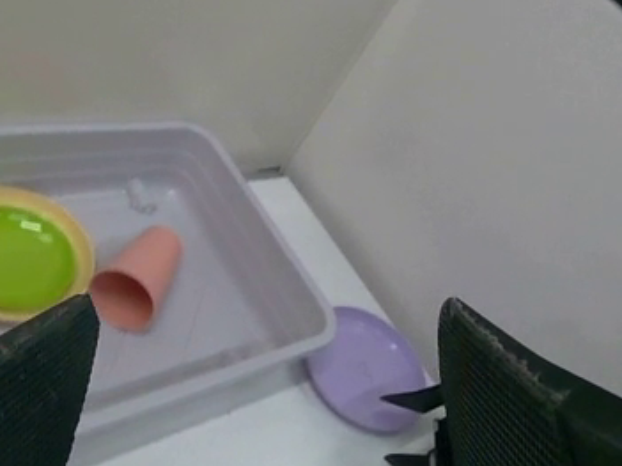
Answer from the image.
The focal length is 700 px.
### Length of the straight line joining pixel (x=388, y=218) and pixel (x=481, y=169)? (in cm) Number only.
19

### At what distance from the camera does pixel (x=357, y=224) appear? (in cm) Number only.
117

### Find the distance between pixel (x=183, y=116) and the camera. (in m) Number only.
1.00

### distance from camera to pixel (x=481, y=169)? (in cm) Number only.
99

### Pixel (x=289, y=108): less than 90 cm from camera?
No.

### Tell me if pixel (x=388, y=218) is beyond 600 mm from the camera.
Yes.

